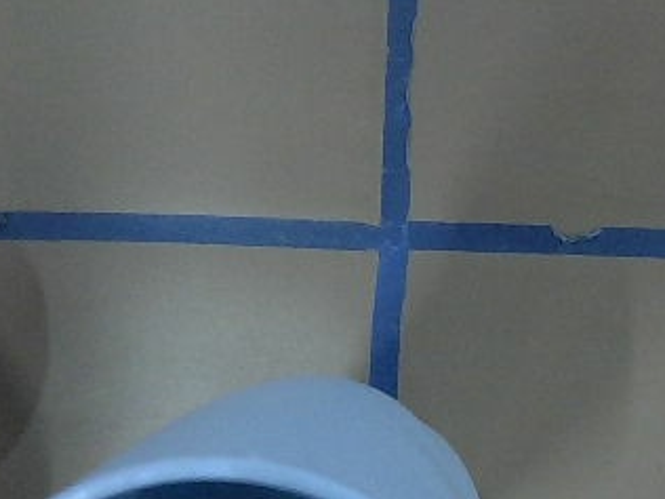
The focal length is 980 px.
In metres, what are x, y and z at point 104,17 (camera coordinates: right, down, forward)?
(-0.079, -0.080, 0.353)

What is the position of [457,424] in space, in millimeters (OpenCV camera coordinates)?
(43, 61, 335)

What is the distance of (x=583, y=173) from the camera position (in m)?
0.328

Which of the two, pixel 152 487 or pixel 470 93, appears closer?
pixel 152 487

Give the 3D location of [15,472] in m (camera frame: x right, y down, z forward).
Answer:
(-0.113, 0.080, 0.359)

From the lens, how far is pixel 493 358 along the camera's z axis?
1.094ft

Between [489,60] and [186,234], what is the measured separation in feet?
0.396

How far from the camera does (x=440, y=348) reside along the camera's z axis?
33.6 centimetres

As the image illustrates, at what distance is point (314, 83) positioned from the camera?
342mm

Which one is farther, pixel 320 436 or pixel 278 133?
pixel 278 133

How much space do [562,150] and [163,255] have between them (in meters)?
0.143

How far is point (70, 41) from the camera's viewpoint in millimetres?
354

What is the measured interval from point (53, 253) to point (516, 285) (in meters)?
0.163

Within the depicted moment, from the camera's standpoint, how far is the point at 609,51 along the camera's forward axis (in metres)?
0.326

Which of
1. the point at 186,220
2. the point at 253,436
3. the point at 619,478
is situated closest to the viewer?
the point at 253,436

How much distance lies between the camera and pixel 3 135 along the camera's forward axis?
35.9cm

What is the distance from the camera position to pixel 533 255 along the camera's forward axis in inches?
13.03

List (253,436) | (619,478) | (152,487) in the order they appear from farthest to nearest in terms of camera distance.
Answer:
1. (619,478)
2. (152,487)
3. (253,436)

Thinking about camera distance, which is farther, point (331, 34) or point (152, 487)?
point (331, 34)

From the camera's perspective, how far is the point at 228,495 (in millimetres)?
225

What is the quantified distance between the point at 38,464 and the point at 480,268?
0.172m

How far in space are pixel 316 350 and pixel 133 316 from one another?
0.216 ft

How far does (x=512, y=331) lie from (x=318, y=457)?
181 millimetres
